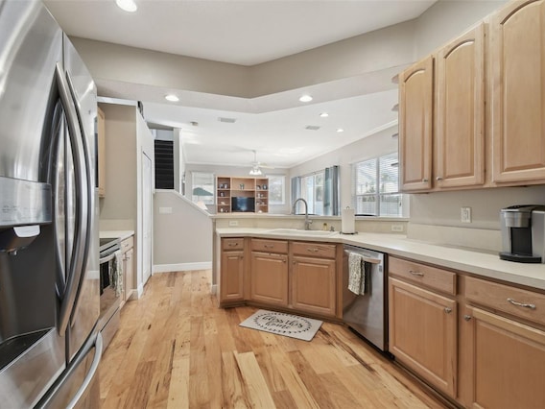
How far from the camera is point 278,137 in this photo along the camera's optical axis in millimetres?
6034

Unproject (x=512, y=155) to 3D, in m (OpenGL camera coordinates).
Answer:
(1.40, 0.29, -1.57)

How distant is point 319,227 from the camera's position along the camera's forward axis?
3.48m

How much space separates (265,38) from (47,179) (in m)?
2.41

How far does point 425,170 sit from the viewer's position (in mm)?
2123

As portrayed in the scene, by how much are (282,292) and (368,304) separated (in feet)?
3.30

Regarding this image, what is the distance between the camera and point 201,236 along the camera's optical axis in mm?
5054

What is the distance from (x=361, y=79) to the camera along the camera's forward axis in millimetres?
2618

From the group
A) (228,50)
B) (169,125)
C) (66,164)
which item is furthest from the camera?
(169,125)

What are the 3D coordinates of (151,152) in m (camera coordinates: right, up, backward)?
(-2.08, 0.90, -4.66)

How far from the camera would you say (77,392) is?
2.77 ft

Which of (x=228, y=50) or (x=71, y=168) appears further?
(x=228, y=50)

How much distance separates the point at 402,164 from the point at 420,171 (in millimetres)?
224

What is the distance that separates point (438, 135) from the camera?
202 centimetres

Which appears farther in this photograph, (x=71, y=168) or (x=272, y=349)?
(x=272, y=349)

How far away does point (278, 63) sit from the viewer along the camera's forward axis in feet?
9.52

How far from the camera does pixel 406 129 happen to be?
2304 millimetres

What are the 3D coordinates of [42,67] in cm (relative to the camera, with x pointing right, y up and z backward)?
(-59, 35, -70)

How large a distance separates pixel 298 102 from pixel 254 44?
0.82 meters

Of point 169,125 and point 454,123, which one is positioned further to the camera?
point 169,125

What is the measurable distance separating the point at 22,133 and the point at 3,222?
0.22m

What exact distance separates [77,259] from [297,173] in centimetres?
907

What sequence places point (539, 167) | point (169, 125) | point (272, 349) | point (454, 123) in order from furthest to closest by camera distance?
point (169, 125) > point (272, 349) > point (454, 123) > point (539, 167)
